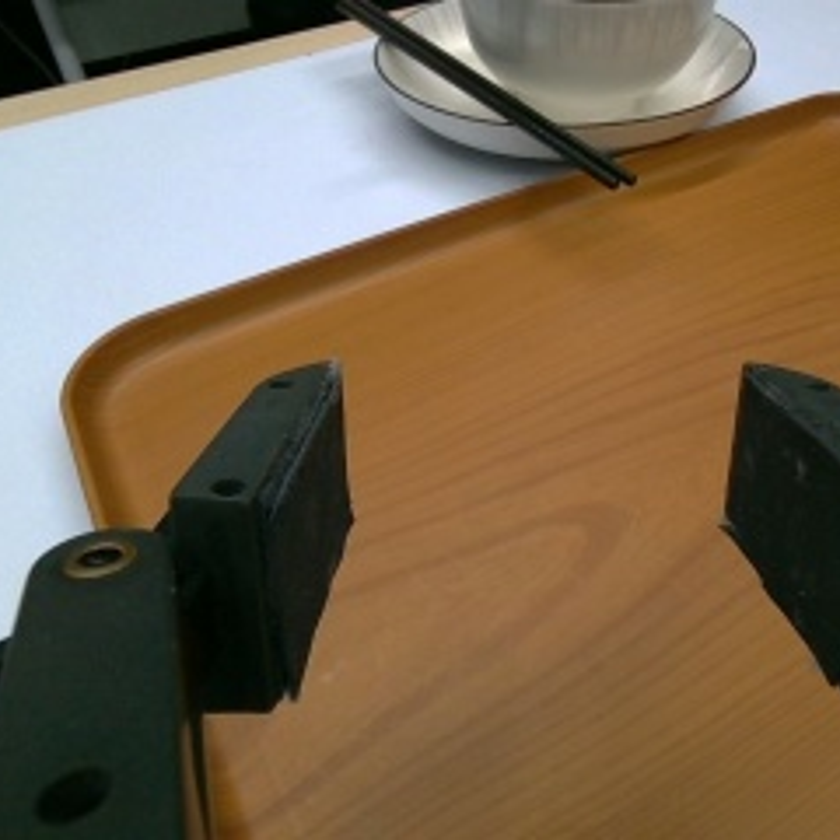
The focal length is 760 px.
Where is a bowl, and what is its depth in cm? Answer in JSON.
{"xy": [593, 50], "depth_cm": 30.4}
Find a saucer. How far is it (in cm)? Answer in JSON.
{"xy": [659, 113], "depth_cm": 34.3}
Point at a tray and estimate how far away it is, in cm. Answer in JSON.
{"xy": [568, 691], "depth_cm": 16.7}
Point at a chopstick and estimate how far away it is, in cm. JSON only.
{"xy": [589, 155], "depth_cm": 27.9}
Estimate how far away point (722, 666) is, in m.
0.17
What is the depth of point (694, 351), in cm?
24.6
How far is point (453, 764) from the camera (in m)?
0.16
